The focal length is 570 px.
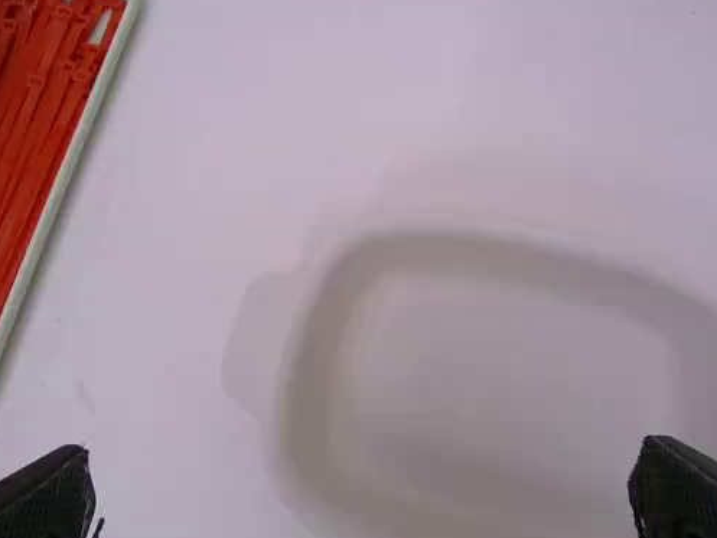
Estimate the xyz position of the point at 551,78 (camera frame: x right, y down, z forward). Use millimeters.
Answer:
(104, -103, 303)

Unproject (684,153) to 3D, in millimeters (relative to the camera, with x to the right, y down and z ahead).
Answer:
(166, -59, 285)

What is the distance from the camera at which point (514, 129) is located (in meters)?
0.298

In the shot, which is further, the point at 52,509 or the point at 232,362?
the point at 232,362

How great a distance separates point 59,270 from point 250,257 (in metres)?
0.105

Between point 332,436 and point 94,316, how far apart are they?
0.459 ft

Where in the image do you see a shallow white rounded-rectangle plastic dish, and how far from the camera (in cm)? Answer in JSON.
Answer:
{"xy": [505, 244], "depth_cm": 28.1}

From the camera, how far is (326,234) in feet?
0.965

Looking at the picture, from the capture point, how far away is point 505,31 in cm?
31.4

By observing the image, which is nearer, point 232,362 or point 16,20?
point 232,362

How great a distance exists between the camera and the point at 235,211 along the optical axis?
0.303 meters

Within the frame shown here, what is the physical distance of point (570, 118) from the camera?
0.296m

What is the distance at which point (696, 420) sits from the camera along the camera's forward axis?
0.248 m

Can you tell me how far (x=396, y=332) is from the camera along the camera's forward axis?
276 millimetres

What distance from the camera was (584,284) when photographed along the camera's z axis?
0.271 m

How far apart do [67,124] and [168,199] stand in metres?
0.075

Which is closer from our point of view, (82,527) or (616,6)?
(82,527)

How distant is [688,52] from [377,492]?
27.9 cm
